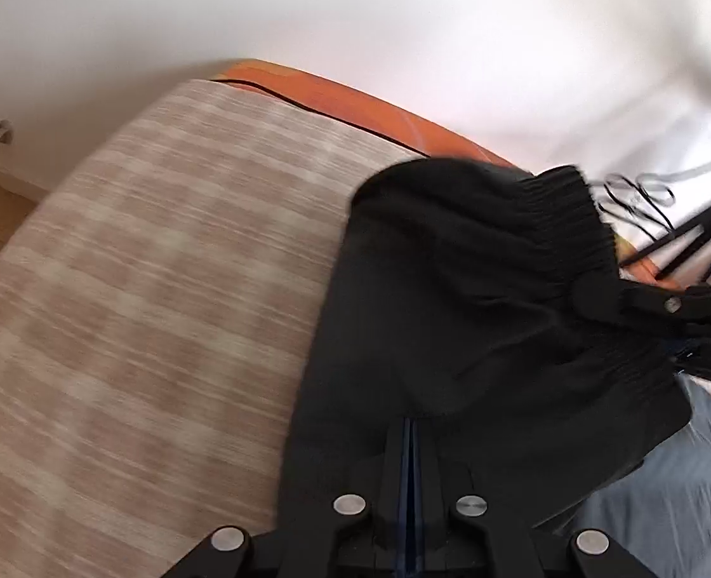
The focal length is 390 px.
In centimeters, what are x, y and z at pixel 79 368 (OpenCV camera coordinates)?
(-10.3, 2.5, 11.4)

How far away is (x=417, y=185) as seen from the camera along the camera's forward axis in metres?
0.17

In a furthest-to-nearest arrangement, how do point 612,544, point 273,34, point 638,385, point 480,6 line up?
point 273,34, point 480,6, point 638,385, point 612,544

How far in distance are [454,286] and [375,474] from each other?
0.293 feet

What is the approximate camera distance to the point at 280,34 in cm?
31.6

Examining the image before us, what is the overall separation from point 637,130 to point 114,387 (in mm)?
460

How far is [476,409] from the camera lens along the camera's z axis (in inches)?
5.04

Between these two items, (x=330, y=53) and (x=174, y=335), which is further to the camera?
(x=330, y=53)

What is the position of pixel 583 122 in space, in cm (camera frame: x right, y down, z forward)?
(22.0, -17.4, 31.5)

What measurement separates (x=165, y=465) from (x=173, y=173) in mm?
152

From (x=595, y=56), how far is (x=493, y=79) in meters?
0.10

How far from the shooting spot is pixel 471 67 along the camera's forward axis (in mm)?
308

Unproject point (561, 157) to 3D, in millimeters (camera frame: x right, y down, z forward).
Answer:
(210, -144, 350)

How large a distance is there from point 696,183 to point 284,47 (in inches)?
18.88

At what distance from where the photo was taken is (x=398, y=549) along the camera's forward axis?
0.207ft

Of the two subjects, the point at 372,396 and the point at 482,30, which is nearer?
the point at 372,396

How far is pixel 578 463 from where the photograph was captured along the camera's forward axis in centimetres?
11.4

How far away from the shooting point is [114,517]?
9.1cm

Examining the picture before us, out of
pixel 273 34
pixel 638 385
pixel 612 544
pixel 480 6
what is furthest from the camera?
pixel 273 34

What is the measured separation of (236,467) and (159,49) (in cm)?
43.4

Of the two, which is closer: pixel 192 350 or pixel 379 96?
pixel 192 350

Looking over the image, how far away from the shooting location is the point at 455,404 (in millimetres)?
129

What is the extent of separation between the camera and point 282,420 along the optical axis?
0.437 ft
